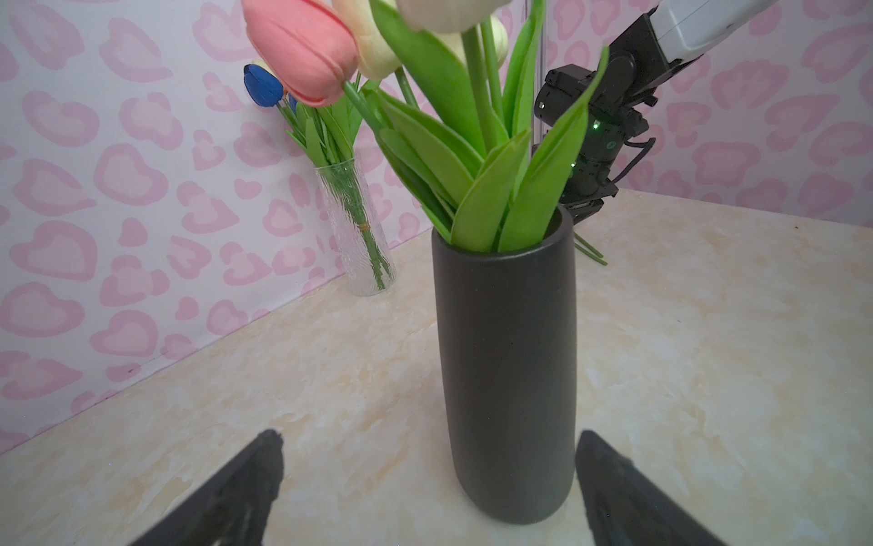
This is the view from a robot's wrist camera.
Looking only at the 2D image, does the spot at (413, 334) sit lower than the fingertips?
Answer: No.
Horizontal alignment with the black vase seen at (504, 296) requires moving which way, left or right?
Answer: Hmm, right.
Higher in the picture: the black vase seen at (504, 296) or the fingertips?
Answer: In the picture, the black vase seen at (504, 296) appears higher than the fingertips.
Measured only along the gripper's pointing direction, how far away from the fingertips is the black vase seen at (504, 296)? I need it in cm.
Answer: Looks like 5.4 centimetres.
